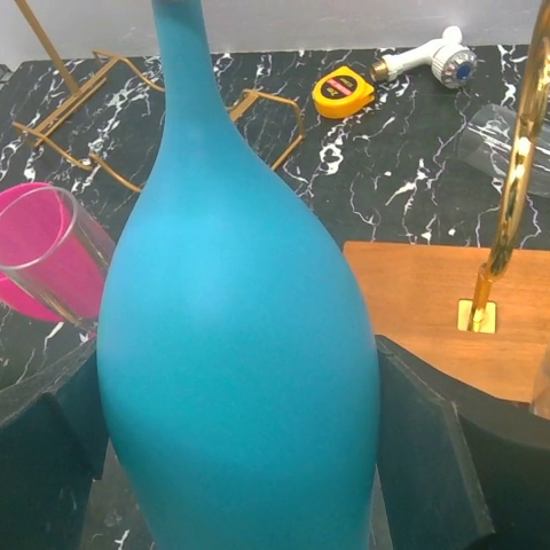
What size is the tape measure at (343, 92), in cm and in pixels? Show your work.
True size ≈ 6.2 cm
Edge pixels: (316, 109), (365, 79)
Size in pixels = √((365 - 316)² + (109 - 79)²) = 57 px
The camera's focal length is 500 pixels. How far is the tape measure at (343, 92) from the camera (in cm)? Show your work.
Depth = focal length × true size / size in pixels = 500 × 6.2 / 57 = 54.4 cm
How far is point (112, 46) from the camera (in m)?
0.73
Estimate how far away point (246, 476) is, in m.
0.10
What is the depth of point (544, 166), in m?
0.43
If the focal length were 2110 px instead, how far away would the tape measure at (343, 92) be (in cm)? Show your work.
Depth = focal length × true size / size in pixels = 2110 × 6.2 / 57 = 229.5 cm
